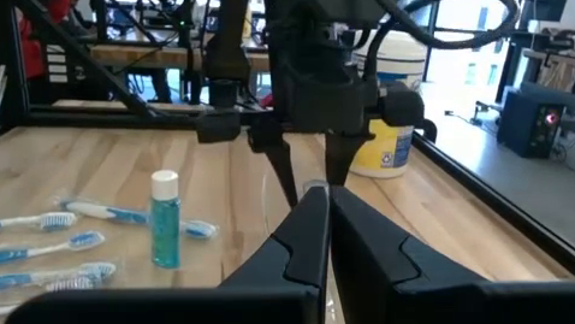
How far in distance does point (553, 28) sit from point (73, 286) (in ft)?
14.09

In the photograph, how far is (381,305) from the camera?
0.07m

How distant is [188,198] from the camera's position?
49.6 centimetres

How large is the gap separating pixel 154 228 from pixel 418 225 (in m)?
0.30

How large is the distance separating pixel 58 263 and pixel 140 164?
23.2 cm

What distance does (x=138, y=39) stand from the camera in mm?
1844

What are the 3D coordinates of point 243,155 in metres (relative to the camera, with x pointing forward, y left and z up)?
(0.633, 0.070, 0.011)

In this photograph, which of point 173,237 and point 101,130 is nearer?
point 173,237

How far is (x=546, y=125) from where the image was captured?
2.98 metres

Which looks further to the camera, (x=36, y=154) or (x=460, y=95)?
(x=460, y=95)

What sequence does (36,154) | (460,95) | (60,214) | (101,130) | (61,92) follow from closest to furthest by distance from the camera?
(60,214) < (36,154) < (101,130) < (61,92) < (460,95)

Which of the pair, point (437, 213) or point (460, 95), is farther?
point (460, 95)

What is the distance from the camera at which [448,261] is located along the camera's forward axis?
66 mm

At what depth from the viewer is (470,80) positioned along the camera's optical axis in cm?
481.6

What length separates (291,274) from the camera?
0.06 meters

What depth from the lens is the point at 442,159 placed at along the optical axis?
0.64 metres

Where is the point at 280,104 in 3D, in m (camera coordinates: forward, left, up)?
(0.305, 0.005, 0.046)

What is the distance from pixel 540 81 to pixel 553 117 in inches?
23.02

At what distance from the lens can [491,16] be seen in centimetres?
468.5

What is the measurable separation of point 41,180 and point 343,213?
0.54 metres

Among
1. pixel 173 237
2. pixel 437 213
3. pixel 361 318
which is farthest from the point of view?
pixel 437 213

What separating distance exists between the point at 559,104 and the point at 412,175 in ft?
9.96

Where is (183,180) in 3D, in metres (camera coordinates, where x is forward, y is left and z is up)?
(0.542, 0.142, -0.024)
